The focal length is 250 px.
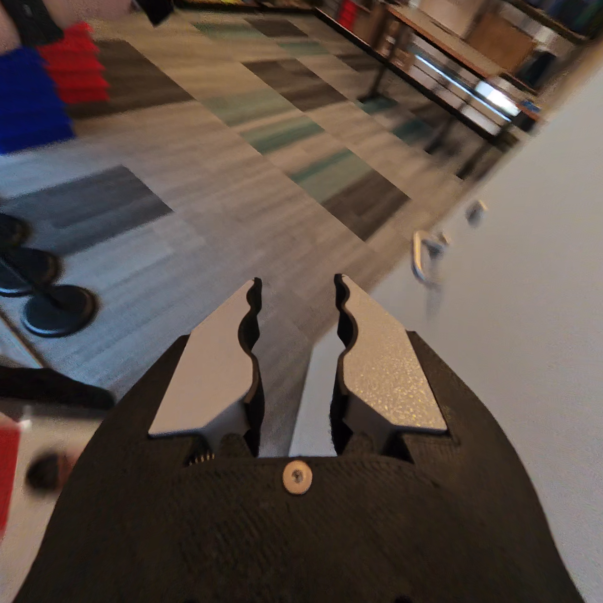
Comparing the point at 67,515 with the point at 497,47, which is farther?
the point at 497,47

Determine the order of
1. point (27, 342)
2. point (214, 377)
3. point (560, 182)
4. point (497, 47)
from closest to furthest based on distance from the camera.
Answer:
point (214, 377), point (560, 182), point (27, 342), point (497, 47)

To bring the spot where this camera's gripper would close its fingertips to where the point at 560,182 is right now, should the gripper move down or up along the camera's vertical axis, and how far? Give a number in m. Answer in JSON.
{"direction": "up", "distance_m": 0.149}

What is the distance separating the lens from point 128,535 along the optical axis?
0.141ft

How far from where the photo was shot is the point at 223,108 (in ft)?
7.041

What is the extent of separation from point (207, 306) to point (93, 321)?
468mm

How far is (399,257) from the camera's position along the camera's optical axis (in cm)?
191.5

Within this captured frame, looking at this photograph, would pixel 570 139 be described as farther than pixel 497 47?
No

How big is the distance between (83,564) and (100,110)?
251.0cm

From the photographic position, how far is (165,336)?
1.157 meters

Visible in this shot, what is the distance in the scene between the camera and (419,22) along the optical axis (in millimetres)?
2472

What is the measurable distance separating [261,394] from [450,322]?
464 mm

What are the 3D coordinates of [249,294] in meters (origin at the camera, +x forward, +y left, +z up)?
(0.118, 0.024, 0.003)

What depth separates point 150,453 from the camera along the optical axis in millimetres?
58

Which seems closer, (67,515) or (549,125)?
(67,515)

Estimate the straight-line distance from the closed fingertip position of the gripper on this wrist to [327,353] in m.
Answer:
0.978

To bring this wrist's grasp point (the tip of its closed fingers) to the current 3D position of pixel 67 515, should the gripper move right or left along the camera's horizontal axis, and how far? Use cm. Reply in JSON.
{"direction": "left", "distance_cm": 4.3}

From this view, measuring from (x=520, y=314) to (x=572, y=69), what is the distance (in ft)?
17.918

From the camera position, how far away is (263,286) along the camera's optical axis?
1436mm

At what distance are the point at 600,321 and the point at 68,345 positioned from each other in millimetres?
1473

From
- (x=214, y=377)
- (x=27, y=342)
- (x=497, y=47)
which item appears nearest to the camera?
(x=214, y=377)

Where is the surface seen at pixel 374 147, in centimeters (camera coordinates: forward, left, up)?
(264.3, -76.6, 161.3)

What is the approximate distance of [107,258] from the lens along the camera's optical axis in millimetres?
1247

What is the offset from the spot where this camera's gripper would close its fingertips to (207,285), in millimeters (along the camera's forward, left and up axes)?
(1184, 497, 69)

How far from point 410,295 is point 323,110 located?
2.891 m

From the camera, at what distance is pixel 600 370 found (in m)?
0.240

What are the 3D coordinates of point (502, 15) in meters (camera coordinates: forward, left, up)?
(3.455, -2.751, 3.909)
